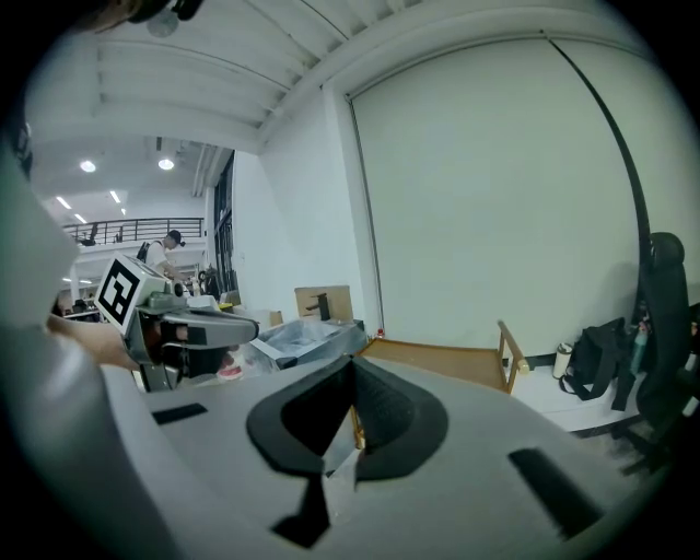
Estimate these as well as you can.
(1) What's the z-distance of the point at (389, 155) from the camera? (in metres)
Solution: It's roughly 0.948 metres from the lens.
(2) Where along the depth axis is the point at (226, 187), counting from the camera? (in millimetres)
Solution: Somewhere near 3596 millimetres.
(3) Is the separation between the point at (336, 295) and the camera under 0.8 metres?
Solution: No
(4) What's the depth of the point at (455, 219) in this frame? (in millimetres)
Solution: 788 millimetres.
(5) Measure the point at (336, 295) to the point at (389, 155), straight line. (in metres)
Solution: It comes to 1.003 metres.
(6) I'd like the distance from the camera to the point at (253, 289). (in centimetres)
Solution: It's roughly 197.5 centimetres from the lens.
